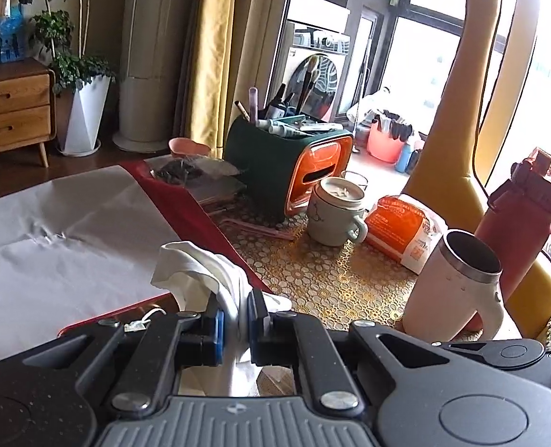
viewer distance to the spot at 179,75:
1.548 m
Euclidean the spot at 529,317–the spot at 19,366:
0.972 m
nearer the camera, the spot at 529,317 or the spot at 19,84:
the spot at 529,317
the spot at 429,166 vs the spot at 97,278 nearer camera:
the spot at 97,278
